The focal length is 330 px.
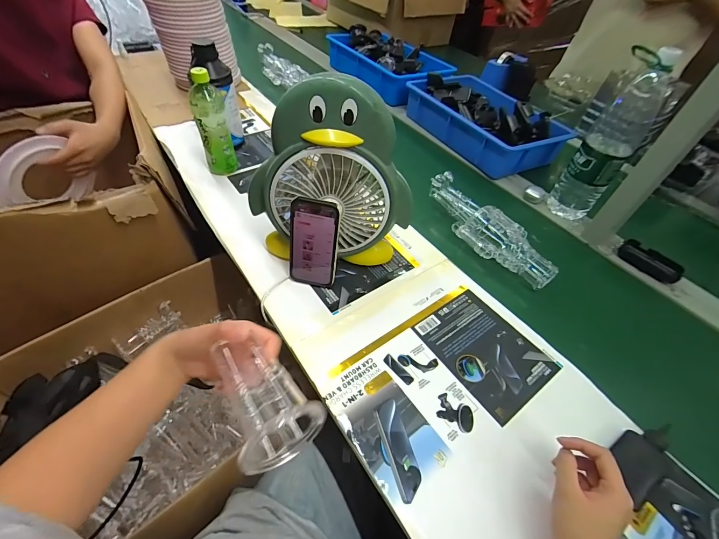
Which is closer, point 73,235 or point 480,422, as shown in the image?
point 480,422

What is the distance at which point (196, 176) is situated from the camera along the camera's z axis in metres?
0.74

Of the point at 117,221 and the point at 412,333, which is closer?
the point at 412,333

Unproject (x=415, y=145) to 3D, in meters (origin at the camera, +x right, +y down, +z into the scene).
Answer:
(0.134, -0.298, 0.797)

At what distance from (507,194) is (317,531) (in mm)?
700

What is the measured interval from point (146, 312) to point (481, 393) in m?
0.68

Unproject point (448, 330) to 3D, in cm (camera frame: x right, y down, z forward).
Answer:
(14.4, 9.9, 53.7)

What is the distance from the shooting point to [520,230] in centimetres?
65.7

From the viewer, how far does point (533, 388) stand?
1.578ft

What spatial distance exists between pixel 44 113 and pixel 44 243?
421 millimetres

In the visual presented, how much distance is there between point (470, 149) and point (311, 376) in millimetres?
689

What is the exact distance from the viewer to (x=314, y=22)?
5.315 ft

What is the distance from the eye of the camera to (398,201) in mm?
527

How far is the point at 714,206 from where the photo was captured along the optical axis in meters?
0.86

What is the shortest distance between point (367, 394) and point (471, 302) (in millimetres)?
247

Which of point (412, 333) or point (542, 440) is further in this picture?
point (412, 333)

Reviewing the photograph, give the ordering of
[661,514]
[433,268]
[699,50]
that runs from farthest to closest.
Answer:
[699,50] > [433,268] > [661,514]

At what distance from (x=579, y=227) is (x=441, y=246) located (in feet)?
1.06

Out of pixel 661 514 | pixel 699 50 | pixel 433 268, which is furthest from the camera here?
pixel 699 50

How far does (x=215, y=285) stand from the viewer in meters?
0.83

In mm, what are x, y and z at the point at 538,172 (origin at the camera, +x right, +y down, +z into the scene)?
(505, -272, 933)

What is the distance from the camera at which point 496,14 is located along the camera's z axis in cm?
171.3

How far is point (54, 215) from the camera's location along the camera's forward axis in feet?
1.91
